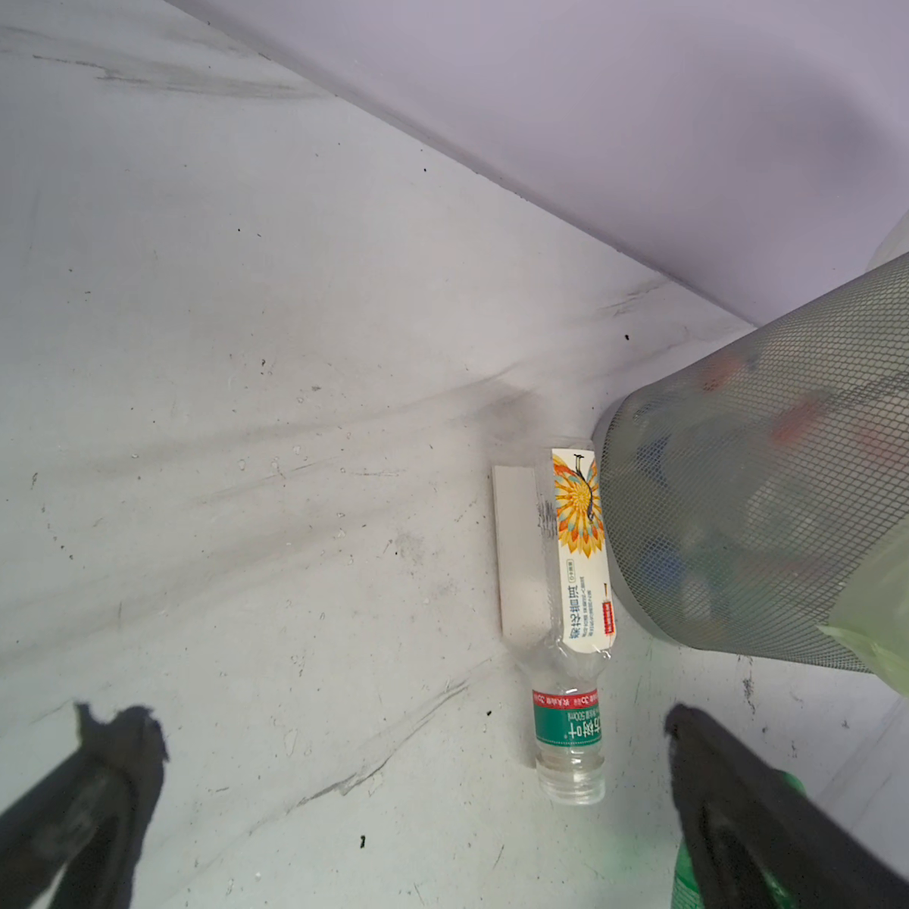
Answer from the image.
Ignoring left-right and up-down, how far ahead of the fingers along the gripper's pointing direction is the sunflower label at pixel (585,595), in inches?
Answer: 6.8 in
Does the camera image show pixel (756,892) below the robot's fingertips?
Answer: yes
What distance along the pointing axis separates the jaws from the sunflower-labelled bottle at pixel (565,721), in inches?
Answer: 5.5 in
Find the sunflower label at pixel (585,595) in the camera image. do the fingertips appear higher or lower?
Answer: lower
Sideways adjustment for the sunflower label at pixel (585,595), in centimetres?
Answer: right 9.9 cm
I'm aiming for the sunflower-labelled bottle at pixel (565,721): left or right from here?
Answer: right
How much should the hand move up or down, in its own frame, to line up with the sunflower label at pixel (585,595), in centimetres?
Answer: down 12.5 cm
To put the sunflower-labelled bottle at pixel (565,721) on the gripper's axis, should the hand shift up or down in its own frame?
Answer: down
